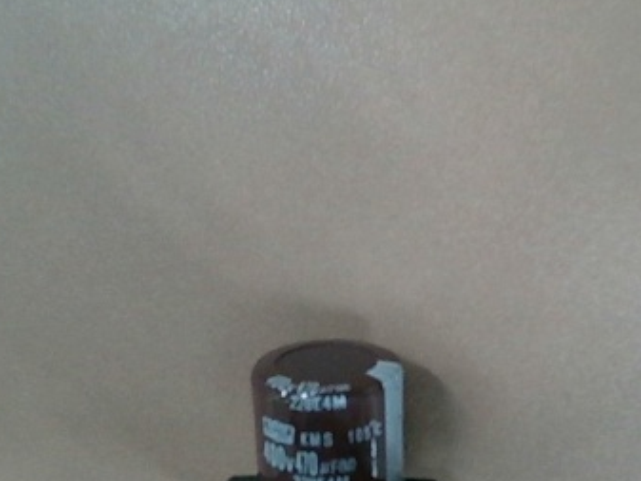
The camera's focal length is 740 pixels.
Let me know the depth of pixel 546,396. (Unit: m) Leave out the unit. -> 0.16
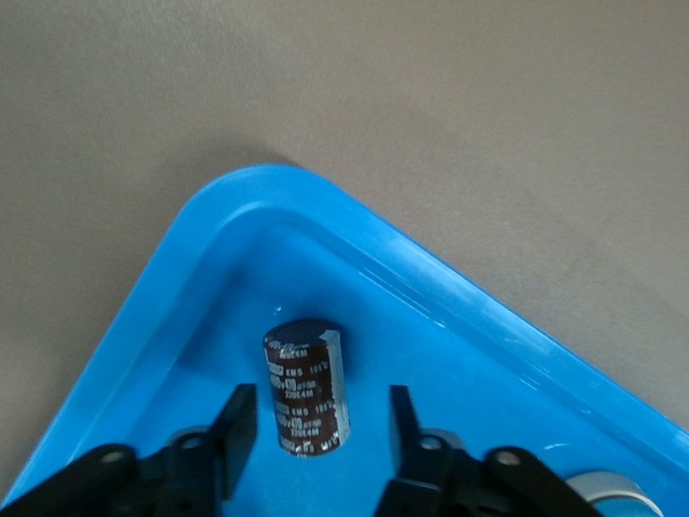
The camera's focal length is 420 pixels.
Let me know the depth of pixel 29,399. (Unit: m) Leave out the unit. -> 0.17
